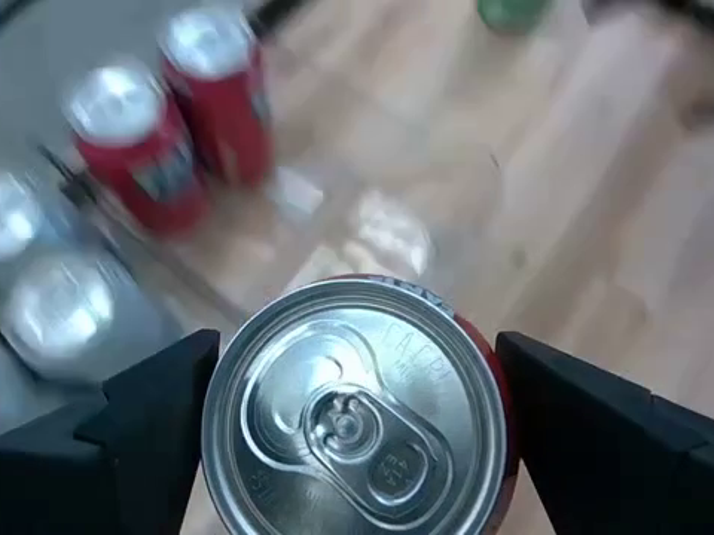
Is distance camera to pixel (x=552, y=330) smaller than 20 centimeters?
no

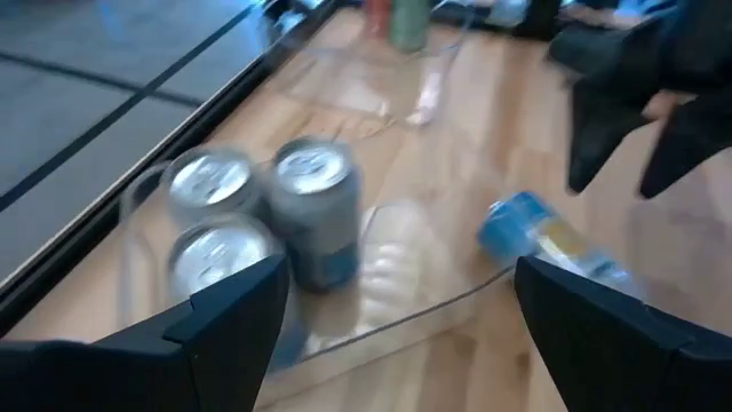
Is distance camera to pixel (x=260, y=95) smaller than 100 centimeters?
yes

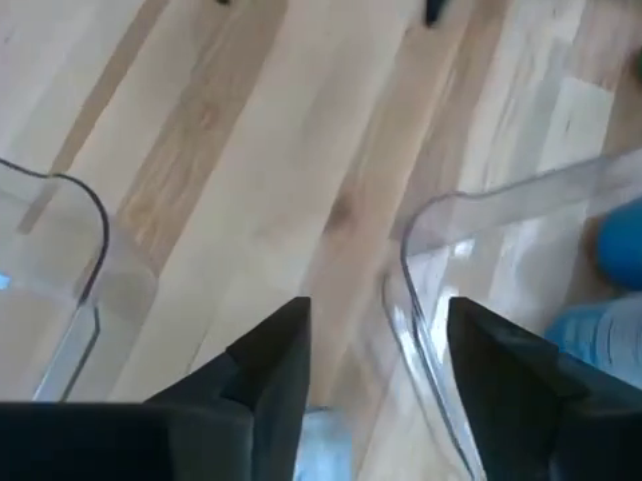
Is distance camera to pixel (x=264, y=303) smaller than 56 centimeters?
yes

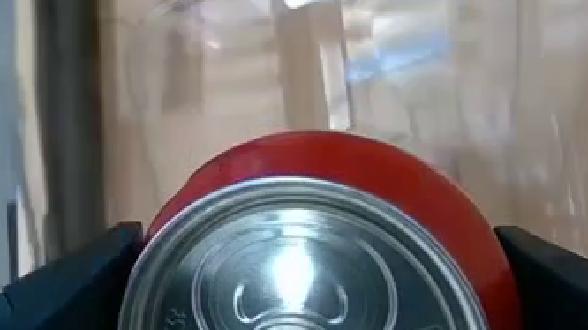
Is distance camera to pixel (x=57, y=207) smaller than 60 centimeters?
yes

